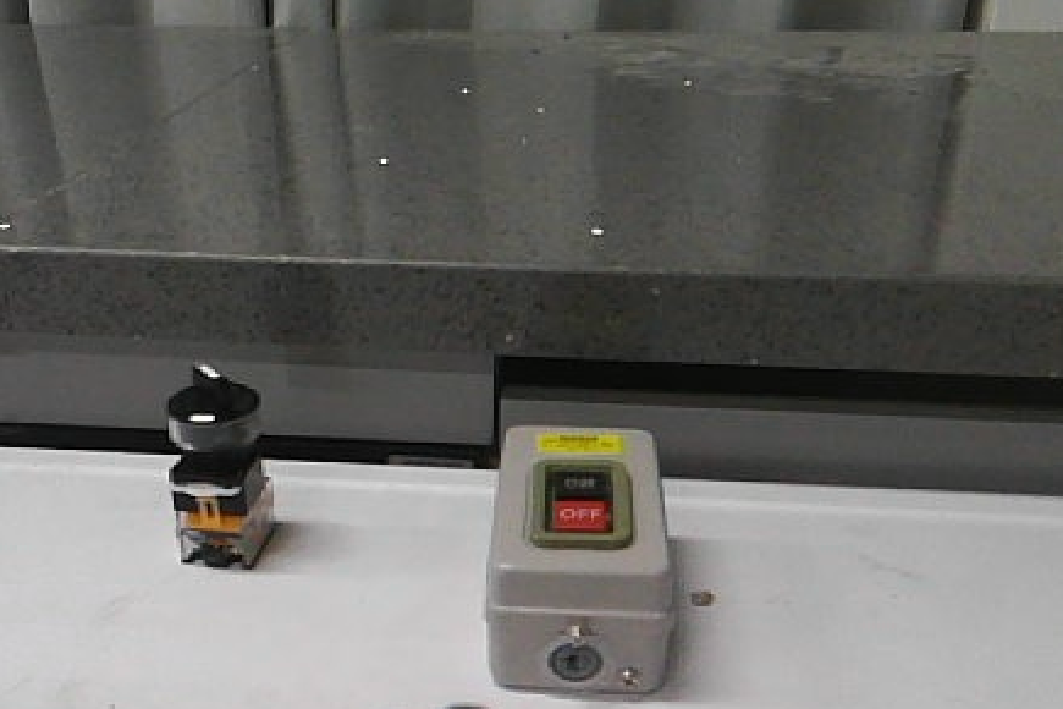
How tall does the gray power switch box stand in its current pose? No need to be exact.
5 centimetres.
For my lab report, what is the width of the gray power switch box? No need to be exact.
6 centimetres.
